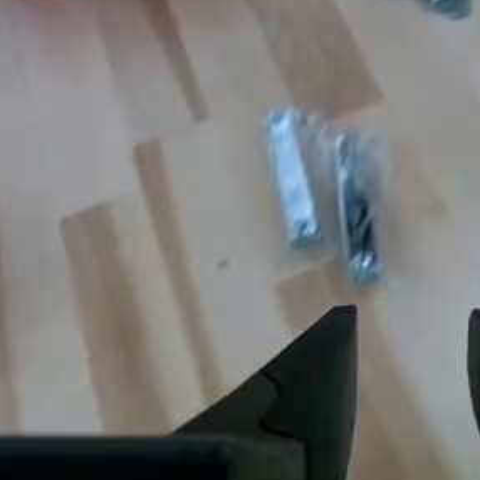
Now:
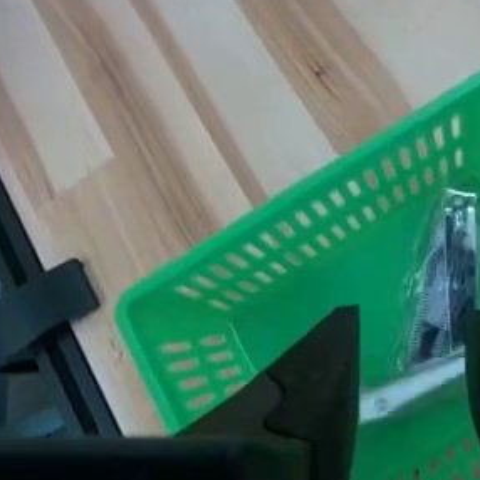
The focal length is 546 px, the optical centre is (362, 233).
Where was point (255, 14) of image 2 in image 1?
[293, 311]
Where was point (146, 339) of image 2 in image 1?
out of view
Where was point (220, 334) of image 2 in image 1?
out of view
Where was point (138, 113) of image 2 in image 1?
[143, 395]
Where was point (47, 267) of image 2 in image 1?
out of view
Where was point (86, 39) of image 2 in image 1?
[108, 293]
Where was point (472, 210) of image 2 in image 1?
out of view
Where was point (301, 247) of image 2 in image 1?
out of view
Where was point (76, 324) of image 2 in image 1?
out of view
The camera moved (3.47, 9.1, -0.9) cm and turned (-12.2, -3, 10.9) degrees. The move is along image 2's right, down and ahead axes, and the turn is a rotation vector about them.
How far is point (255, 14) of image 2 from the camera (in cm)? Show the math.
In image 1: (293, 311)
Lens distortion: small
Without the rotation = (293, 311) rotated by (12.2, 3, -10.9) degrees = (327, 203)
Shift in y = 203 - 14 = 189 px
Pixels from centre = 203 - 233 = -30 px
Depth = (focal length * move down - pixels from centre * move ahead) / shift = (546 * 9.1 - (-30) * (-0.9)) / 189 = (4968.6 - 27) / 189 = 4941.6 / 189 = 26.1 cm
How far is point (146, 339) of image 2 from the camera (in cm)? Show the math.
In image 1: out of view, so can't triangulate
Depth ≈ 18.0 cm
